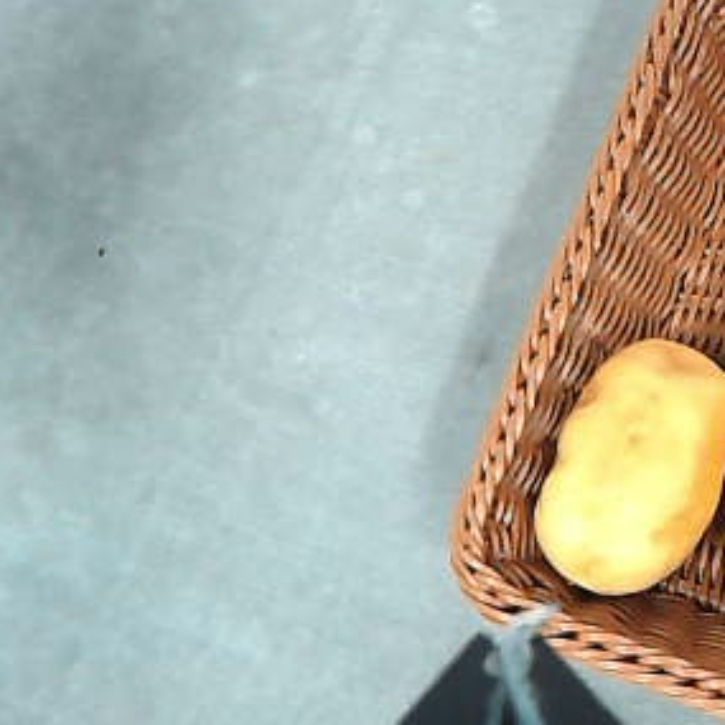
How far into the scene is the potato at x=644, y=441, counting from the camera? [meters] 0.386 meters
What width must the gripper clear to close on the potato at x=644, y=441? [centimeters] 5.8 centimeters
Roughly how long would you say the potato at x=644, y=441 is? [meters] 0.091 meters
